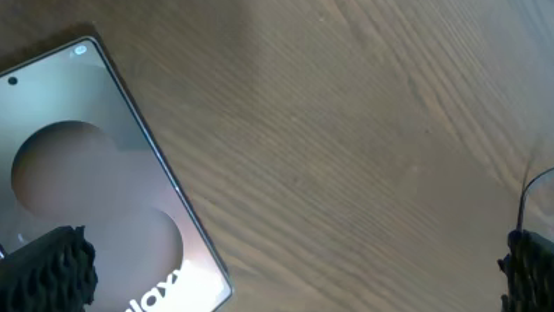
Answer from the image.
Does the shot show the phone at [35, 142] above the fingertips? Yes.
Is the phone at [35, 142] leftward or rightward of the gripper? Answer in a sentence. With respect to the fingers, the phone at [35, 142] is located on the left.
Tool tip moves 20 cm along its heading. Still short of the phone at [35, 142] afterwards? No.
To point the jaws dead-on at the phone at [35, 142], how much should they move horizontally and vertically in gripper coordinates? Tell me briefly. Go 11.8 cm left and 3.3 cm down.
